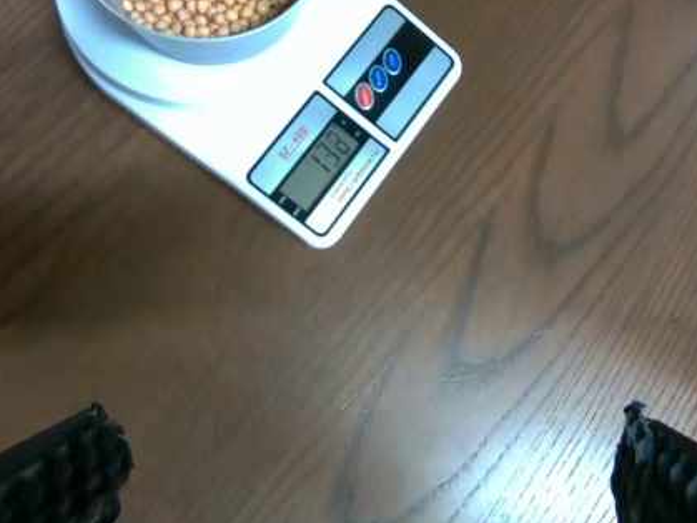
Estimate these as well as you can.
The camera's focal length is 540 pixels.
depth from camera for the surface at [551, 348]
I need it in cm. 33 cm
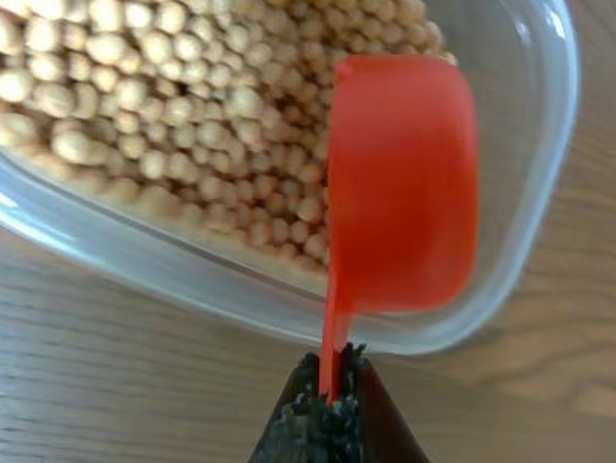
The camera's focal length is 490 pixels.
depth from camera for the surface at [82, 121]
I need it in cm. 10 cm
